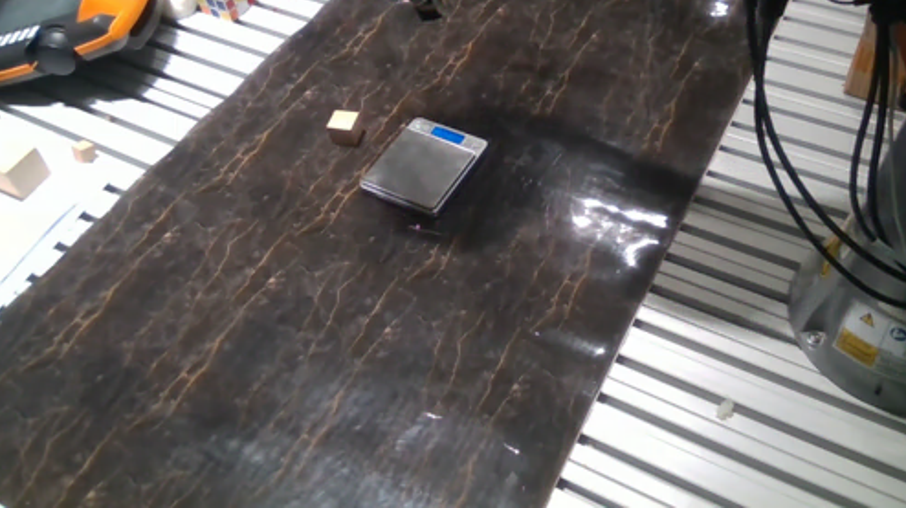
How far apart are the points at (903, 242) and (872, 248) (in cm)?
2.7
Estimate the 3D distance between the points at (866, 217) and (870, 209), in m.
0.007
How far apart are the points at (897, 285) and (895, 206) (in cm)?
6.5
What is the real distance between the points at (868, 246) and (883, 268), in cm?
2.1
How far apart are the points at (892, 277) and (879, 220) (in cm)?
4.7
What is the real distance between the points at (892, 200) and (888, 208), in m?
0.007
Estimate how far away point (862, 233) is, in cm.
70.1
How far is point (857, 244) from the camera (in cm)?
70.9
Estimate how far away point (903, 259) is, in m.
0.674
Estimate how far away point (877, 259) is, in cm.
69.1
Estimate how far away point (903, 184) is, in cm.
68.1
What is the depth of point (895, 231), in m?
0.677
